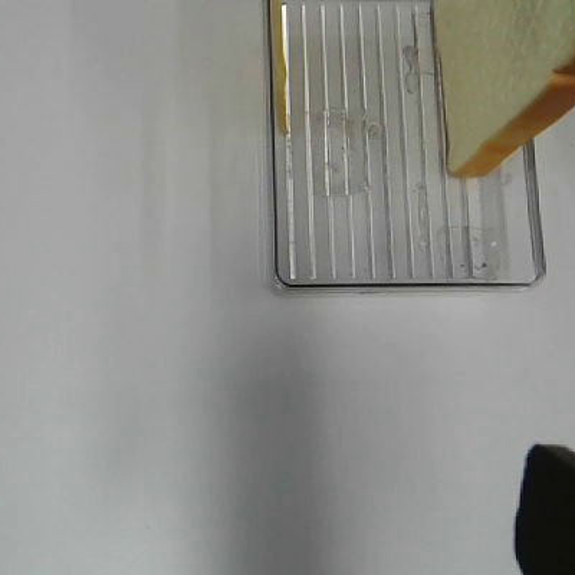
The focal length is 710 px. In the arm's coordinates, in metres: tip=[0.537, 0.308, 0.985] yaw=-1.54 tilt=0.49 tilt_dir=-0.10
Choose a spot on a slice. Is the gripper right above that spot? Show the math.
Slice: at (521, 61)
Where the gripper would land: (188, 430)
Error right in the image ≈ 0.146 m
Error up in the image ≈ 0.172 m
Image right, in the arm's axes = (cos(yaw), sin(yaw)) = (cos(-1.54), sin(-1.54)) = (0.031, -1.000)
Image up, in the arm's axes = (-sin(yaw), cos(yaw)) = (1.000, 0.031)
Move = error right * image right + error up * image up = 0.146 * (0.031, -1.000) + 0.172 * (1.000, 0.031) = (0.177, -0.141) m
Target = tip + move = (0.537, 0.308) + (0.177, -0.141) = (0.714, 0.167) m
Length of the move = sqrt(0.177^2 + (-0.141)^2) = 0.226 m
Lined up (within 0.02 m)? 0.226 >= 0.02, so no
